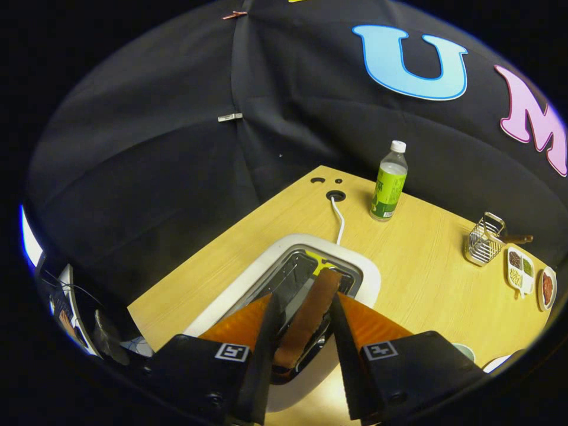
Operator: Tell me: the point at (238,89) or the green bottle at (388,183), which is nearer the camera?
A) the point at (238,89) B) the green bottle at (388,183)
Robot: B) the green bottle at (388,183)
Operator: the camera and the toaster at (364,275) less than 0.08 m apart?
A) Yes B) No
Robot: B) No
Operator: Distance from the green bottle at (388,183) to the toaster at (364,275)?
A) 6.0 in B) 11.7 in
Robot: B) 11.7 in
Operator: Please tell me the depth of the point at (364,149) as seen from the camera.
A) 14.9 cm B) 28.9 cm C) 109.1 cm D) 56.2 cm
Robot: D) 56.2 cm
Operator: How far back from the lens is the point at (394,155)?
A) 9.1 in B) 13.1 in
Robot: B) 13.1 in
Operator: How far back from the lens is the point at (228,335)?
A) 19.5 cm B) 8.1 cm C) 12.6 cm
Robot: B) 8.1 cm
